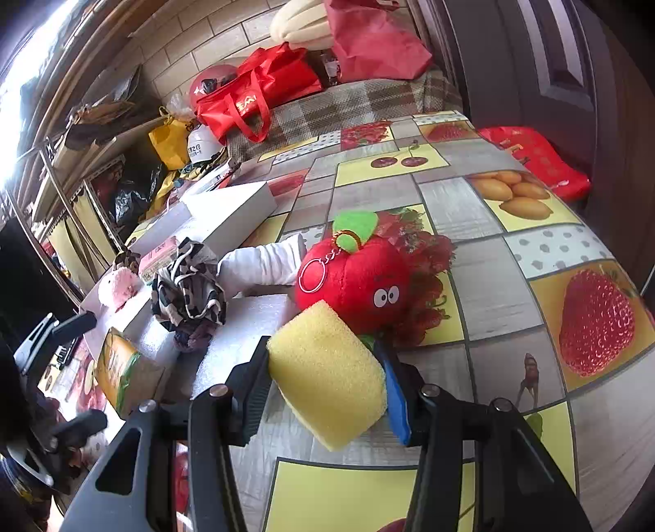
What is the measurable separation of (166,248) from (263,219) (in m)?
0.142

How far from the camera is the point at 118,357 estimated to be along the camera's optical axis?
128 mm

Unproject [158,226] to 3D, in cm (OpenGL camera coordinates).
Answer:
(-31.5, 9.5, -39.8)

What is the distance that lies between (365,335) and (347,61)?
2.341 feet

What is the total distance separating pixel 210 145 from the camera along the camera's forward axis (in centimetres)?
79.6

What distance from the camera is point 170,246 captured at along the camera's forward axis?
11.73 inches

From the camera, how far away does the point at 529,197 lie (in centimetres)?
17.9

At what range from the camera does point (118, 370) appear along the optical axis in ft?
0.394

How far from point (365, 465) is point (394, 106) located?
71.2cm

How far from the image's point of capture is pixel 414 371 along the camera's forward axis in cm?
9.0

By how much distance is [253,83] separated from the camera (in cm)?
54.2

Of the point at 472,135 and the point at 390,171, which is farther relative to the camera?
the point at 472,135

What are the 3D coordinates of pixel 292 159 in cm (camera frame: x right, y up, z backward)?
(-6.6, 24.5, -48.5)

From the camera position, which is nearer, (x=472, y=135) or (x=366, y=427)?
(x=366, y=427)

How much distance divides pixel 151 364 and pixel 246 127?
719mm

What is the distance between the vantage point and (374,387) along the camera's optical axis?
3.69 inches

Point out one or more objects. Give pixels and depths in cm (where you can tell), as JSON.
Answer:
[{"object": "yellow sponge", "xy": [328, 381], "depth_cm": 9.5}, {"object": "red bag", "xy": [536, 160]}, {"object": "red apple plush", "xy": [356, 278], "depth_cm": 12.5}]

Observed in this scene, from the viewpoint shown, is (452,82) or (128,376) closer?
(128,376)
